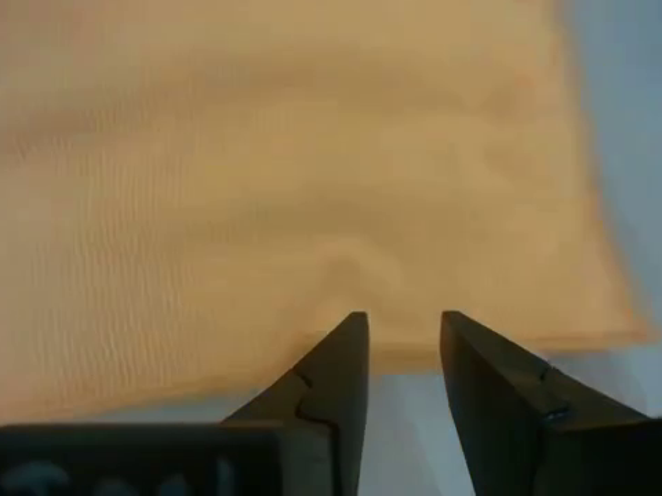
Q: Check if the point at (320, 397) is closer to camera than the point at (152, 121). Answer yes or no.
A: Yes
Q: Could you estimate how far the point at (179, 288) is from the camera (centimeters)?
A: The point at (179, 288) sits about 14.6 cm away.
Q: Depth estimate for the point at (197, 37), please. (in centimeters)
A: It's about 15.8 cm away.
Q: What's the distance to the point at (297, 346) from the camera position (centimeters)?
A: Approximately 14.5 cm.
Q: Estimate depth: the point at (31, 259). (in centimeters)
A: Looks like 14.3 cm.
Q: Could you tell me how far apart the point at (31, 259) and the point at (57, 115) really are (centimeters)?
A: I get 4.7 cm.
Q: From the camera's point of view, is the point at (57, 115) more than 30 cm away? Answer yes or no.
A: No
